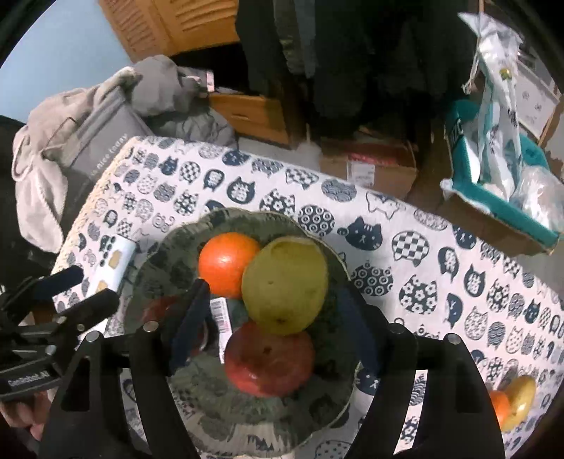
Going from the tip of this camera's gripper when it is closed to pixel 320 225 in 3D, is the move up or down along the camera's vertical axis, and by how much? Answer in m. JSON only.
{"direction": "up", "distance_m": 0.040}

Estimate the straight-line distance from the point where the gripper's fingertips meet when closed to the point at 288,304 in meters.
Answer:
0.01

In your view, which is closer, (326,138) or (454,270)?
(454,270)

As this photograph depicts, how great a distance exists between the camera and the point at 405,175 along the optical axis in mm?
479

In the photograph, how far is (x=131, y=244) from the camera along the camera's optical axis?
11.15 inches

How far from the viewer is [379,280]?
185mm

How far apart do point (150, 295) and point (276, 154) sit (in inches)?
26.45

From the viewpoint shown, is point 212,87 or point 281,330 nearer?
point 281,330

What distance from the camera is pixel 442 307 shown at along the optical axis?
149 mm

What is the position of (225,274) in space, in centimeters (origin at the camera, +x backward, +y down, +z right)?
(-18.3, 4.0, -4.1)

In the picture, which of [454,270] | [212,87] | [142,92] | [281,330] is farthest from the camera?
[212,87]

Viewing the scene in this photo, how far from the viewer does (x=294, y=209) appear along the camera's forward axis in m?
0.24

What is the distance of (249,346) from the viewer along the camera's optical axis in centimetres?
14.4

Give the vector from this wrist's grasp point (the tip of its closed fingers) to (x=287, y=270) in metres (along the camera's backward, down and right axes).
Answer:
(-0.008, -0.010, 0.009)

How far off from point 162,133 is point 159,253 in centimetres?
57.8

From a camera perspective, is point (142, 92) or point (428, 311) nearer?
point (428, 311)

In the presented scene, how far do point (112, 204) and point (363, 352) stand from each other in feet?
1.43

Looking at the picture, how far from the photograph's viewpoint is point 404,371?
48mm

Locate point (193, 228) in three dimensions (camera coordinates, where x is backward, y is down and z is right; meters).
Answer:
(-0.237, 0.000, -0.090)

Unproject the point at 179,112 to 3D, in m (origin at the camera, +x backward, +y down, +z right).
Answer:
(-0.603, -0.387, -0.310)

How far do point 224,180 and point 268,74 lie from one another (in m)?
0.30

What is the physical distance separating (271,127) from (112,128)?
1.646 feet

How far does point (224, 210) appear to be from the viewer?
0.23 metres

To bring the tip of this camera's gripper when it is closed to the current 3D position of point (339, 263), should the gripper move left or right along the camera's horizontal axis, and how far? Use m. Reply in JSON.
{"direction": "right", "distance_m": 0.051}

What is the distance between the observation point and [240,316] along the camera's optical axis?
8.48 inches

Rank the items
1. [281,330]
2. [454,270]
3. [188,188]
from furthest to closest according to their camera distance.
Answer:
[188,188]
[454,270]
[281,330]

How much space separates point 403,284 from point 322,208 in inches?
4.59
